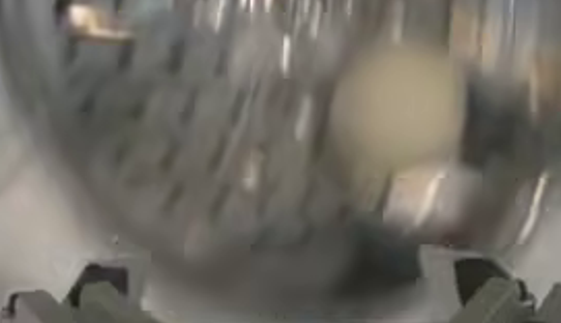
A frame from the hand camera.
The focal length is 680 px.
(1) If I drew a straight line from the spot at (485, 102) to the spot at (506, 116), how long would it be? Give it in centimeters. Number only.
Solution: 1.4
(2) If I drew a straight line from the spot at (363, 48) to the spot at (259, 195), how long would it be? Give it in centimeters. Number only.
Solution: 9.6
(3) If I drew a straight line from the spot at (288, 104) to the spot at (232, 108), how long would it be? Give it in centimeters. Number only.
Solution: 3.1
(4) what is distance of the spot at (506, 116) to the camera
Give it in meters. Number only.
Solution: 0.377
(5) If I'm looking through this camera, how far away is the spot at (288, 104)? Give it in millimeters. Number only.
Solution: 358
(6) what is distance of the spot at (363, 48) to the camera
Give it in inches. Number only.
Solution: 14.4
